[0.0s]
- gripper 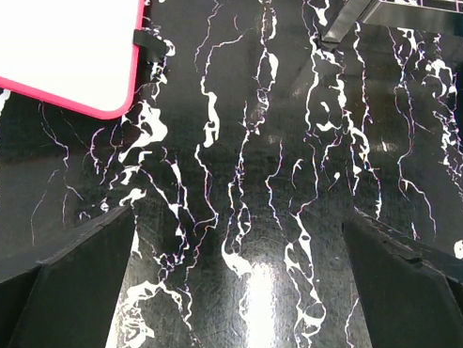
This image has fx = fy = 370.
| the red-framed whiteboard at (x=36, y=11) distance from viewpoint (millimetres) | 253 |
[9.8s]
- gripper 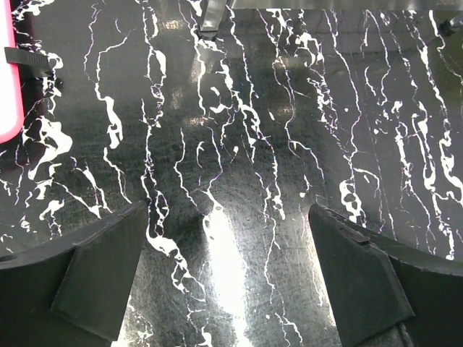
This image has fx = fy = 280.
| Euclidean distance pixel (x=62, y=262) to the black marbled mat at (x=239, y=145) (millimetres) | 243 |
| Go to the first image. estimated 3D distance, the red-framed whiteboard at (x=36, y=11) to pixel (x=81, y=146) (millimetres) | 106 |
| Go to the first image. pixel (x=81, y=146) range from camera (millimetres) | 310 |
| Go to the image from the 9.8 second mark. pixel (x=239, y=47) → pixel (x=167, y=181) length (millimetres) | 174 |
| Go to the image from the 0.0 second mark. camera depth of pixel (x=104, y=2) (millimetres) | 292 |
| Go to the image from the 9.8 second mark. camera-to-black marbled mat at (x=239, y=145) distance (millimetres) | 305 |
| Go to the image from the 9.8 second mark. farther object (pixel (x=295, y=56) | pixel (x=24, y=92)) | pixel (x=295, y=56) |
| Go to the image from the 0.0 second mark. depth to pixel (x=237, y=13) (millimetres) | 358 |
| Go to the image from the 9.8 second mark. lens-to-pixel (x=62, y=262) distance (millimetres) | 75 |
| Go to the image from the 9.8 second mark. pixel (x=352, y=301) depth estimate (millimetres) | 100 |
